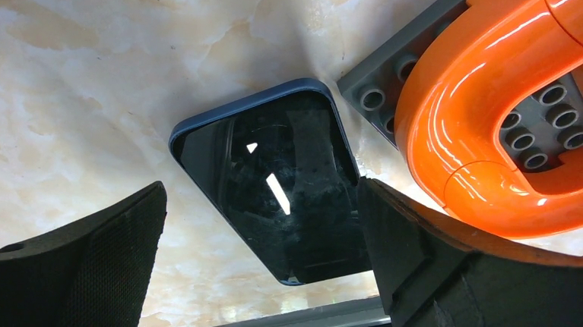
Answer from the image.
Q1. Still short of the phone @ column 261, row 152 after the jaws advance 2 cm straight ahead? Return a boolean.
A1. False

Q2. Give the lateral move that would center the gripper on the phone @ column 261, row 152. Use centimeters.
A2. left by 0.2

